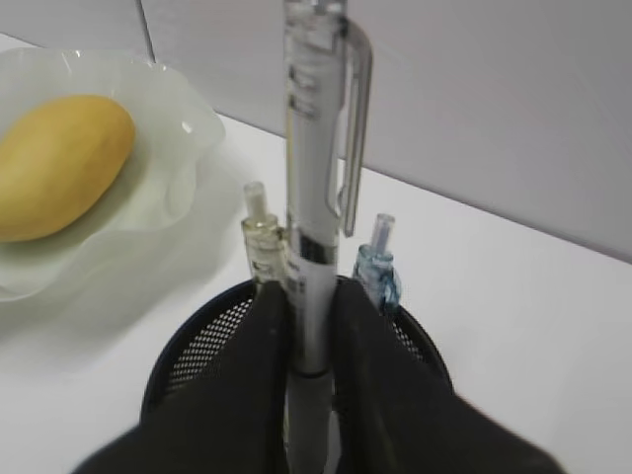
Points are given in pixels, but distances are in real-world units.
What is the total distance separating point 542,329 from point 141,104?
11.32 inches

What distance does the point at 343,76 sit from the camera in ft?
0.263

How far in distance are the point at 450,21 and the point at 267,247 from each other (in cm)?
17.1

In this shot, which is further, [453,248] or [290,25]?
[453,248]

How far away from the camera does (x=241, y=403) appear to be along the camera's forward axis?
0.233 feet

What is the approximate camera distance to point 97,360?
223 millimetres

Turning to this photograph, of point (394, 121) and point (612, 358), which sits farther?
point (394, 121)

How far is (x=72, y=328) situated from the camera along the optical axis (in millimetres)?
233

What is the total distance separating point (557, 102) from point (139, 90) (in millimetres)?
264

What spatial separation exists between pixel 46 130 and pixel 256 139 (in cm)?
13.6

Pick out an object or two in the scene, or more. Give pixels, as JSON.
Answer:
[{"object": "clear pen", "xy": [313, 197]}]

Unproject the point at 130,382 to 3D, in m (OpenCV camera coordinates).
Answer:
(-0.083, 0.073, 0.217)

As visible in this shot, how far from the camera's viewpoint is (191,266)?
25.8 centimetres

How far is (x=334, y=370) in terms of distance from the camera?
0.115 m

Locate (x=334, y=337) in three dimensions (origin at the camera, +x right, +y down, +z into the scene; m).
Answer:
(0.004, 0.027, 0.110)

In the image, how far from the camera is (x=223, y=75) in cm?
35.5

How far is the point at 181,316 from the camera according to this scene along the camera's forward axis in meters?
0.239

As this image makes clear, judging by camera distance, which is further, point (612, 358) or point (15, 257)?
point (15, 257)
